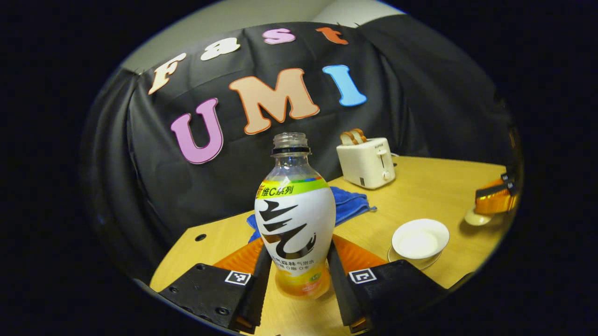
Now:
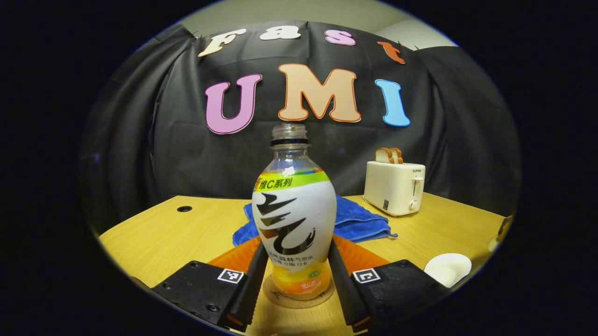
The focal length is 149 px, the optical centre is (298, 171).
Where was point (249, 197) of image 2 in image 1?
[251, 207]
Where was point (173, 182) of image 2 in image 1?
[179, 218]
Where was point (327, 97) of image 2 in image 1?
[282, 100]
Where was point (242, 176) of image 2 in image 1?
[235, 194]
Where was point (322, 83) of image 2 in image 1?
[274, 88]
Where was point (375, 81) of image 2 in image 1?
[323, 69]
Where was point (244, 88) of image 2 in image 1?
[205, 115]
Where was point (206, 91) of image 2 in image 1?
[172, 128]
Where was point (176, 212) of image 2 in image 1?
[195, 242]
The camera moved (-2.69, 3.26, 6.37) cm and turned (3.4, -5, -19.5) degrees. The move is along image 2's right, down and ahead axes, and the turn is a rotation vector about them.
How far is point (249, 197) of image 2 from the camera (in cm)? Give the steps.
Same point in image 1: (251, 207)
Lens distortion: too large to triangulate
Depth by eye ≈ 57.2 cm
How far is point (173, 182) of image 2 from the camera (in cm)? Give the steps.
Same point in image 1: (179, 218)
Lens distortion: too large to triangulate
Depth by eye ≈ 51.2 cm
